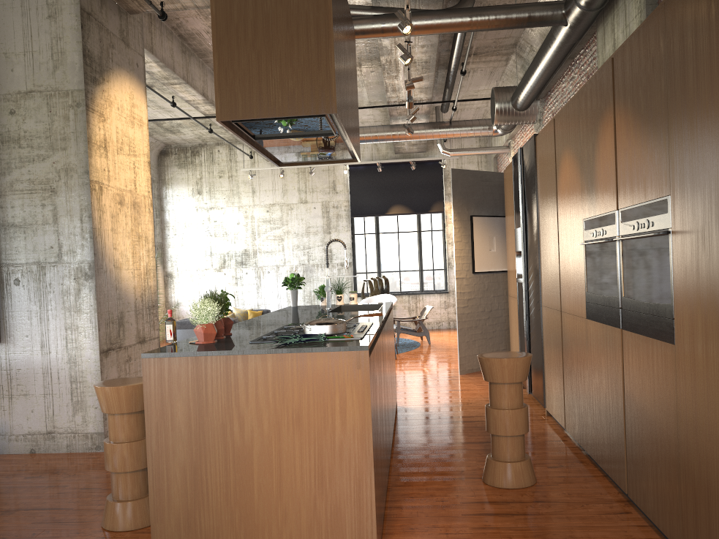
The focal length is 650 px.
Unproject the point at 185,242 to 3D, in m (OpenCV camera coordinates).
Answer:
(-4.73, -0.73, 17.66)

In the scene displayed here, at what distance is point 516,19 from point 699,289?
16.0 feet

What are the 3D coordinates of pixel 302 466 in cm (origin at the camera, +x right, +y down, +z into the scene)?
(-31, 106, 346)

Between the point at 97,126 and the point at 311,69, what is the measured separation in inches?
150

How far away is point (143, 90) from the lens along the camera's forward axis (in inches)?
303

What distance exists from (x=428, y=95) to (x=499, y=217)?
8.79 ft

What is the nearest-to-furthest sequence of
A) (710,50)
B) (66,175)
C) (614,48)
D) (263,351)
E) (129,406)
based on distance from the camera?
(710,50)
(263,351)
(129,406)
(66,175)
(614,48)

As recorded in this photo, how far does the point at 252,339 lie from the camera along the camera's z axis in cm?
401

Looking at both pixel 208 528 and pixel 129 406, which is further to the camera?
pixel 129 406

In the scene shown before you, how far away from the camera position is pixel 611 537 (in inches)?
151

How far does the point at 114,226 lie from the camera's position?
6747mm

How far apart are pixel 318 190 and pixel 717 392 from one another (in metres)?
14.9

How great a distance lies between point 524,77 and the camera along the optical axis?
9.66 meters

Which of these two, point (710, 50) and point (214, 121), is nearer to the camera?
point (710, 50)

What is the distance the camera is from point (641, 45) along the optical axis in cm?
379

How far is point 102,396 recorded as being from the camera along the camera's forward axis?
4287mm

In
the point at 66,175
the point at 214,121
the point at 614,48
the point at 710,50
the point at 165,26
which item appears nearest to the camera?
the point at 710,50

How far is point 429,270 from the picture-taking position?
56.5 feet

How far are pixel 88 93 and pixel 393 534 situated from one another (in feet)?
16.4

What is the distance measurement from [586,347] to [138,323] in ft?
15.5

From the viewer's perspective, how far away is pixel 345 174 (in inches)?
681

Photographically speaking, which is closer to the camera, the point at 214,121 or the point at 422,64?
the point at 422,64

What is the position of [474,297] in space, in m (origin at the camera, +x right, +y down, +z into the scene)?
(1.78, 0.43, 10.01)
